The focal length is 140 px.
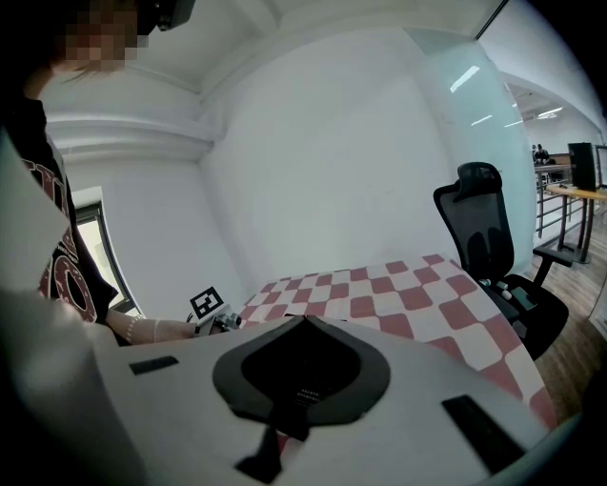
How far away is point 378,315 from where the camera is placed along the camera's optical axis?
0.998 feet

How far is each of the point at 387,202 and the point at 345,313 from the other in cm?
85.7

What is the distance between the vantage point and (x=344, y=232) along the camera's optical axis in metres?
1.057

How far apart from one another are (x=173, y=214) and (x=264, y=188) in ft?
2.912

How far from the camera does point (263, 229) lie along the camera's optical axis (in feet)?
4.219

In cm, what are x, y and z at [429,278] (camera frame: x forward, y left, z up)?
(33.8, -36.9, -10.5)

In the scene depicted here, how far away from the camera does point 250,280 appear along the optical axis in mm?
1566

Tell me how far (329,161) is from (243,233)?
3.368ft

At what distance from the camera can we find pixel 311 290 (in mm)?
522

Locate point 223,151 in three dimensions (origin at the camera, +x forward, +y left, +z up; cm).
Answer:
(117.6, 78.7, 89.6)

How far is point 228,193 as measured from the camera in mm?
1302

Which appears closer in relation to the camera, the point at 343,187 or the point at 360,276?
the point at 360,276

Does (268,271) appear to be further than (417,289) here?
Yes

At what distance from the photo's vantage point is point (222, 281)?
139.2 cm

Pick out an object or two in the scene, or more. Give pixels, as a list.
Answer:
- black office chair (488, 237)

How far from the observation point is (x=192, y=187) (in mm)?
1242

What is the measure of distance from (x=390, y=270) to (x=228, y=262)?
156.0 cm

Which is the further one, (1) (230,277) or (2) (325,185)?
(1) (230,277)
